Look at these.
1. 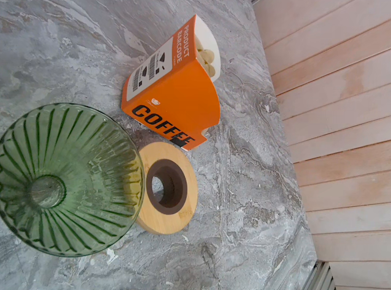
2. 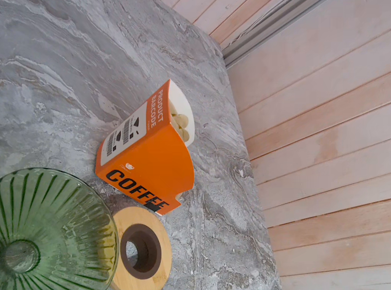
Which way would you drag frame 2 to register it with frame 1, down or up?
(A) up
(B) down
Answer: A
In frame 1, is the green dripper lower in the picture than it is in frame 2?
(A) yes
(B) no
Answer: B
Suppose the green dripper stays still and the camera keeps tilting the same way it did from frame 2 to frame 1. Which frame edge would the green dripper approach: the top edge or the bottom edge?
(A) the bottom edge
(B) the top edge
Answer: B
